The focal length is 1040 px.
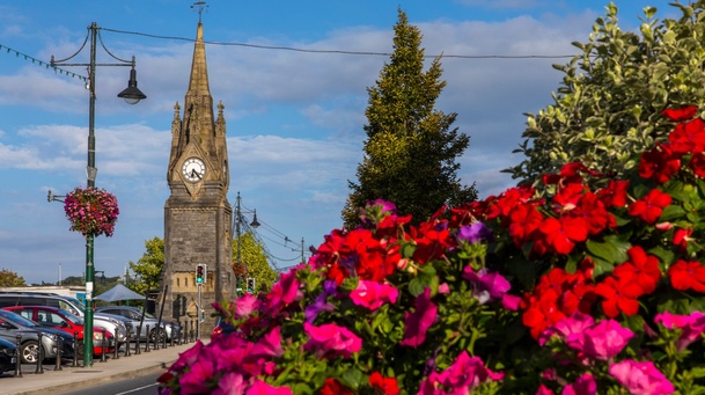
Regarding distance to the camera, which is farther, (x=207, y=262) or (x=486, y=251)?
(x=207, y=262)

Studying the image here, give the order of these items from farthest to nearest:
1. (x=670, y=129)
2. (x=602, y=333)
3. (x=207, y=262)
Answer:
(x=207, y=262), (x=670, y=129), (x=602, y=333)

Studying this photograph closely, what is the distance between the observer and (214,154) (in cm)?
7994

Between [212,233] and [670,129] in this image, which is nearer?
[670,129]

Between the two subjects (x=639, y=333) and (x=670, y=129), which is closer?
(x=639, y=333)

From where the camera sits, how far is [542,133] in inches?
231

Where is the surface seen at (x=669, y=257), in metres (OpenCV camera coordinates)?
(1.06, 0.20, 3.49)

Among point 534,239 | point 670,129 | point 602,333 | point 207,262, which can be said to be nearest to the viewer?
point 602,333

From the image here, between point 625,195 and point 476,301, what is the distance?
667mm

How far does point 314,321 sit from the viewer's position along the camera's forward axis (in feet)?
13.0

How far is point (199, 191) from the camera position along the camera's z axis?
3098 inches

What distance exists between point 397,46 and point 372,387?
128ft

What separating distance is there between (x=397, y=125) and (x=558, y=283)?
124ft

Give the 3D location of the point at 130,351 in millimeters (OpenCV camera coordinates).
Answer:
(-7624, 5281, 35656)

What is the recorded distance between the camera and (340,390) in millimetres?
3420

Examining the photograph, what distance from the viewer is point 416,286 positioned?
370cm

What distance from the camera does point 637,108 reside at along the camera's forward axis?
507cm

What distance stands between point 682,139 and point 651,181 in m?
0.19

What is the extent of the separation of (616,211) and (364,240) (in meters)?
0.97

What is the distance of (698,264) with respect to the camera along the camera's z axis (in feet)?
11.1

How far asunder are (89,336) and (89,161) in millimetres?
4454

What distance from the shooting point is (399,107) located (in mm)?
40812

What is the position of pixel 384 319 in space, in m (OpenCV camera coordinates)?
(0.11, 0.42, 3.63)
